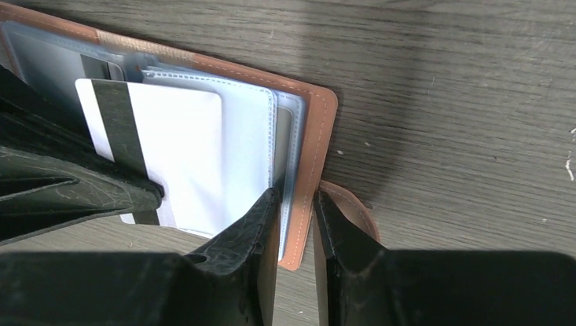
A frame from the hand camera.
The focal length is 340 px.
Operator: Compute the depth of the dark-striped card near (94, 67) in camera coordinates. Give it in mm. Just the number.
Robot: 150
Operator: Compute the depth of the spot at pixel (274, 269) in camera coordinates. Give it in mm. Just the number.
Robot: 124
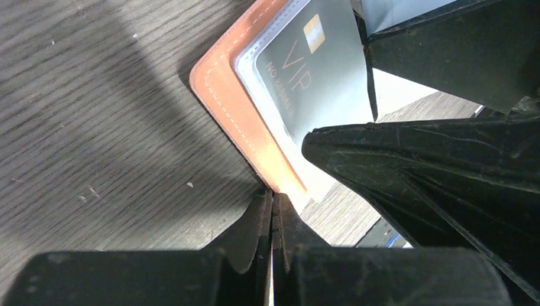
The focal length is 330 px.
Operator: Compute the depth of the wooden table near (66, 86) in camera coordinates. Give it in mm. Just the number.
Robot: 78
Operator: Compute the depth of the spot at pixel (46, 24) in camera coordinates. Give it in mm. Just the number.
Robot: 70
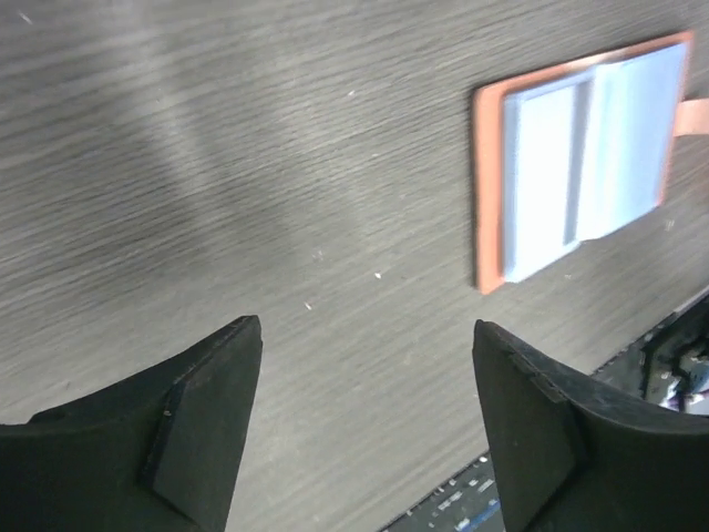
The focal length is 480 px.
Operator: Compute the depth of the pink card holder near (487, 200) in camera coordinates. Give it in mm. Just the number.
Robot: 225
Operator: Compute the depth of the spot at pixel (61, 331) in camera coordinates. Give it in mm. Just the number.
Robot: 157
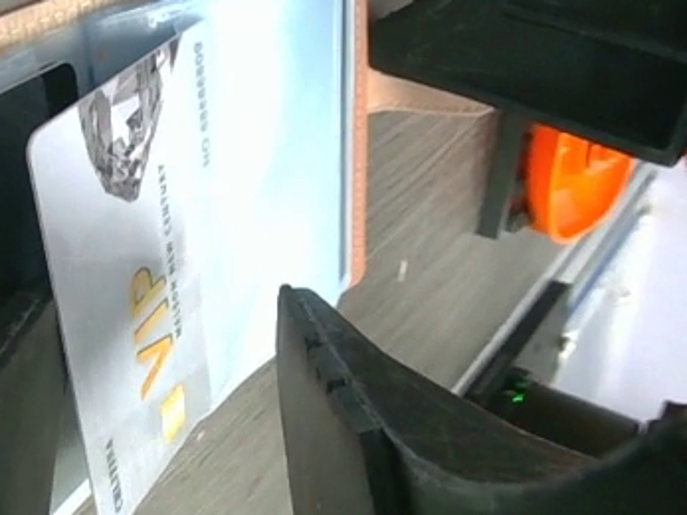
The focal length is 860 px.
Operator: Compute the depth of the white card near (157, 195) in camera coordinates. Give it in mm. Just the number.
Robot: 157
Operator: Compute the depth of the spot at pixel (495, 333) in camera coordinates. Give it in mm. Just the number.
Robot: 438
